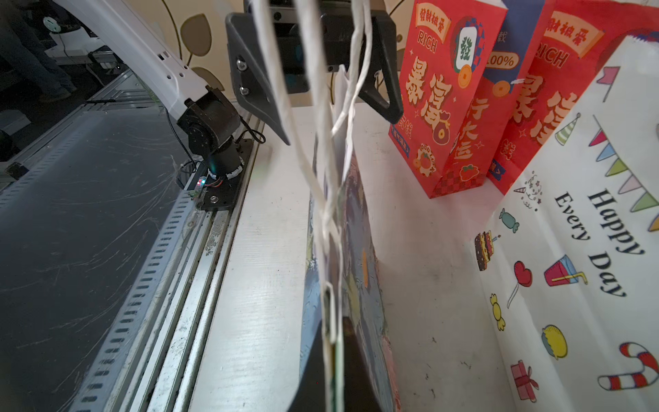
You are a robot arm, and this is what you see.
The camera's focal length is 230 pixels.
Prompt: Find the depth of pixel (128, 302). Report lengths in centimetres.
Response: 32.9

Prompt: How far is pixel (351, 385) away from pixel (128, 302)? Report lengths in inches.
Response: 16.2

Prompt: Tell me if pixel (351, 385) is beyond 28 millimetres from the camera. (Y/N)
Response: Y

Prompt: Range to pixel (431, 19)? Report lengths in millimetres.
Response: 353

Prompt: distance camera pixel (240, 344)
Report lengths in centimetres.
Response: 29.2

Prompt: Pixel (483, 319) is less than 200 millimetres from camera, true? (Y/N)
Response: N

